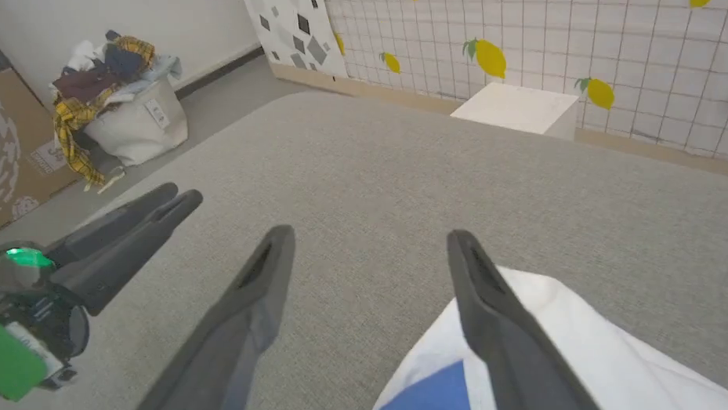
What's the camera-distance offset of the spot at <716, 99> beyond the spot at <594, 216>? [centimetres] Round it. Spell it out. thirty-seven centimetres
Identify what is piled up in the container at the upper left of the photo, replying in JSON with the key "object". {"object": "clothes"}
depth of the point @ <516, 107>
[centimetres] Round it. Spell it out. eighty-eight centimetres
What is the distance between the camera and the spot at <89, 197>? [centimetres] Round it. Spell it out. one hundred forty-four centimetres
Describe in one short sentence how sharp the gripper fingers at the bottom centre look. The gripper fingers at the bottom centre look blurry and out of focus.
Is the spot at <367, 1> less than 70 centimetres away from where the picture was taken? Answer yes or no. no
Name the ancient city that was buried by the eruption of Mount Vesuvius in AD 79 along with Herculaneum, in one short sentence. Pompeii was buried along with Herculaneum by the eruption of Mount Vesuvius in AD 79.
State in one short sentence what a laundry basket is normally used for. A laundry basket is normally used for holding and carrying clothes that need washing or have been washed.
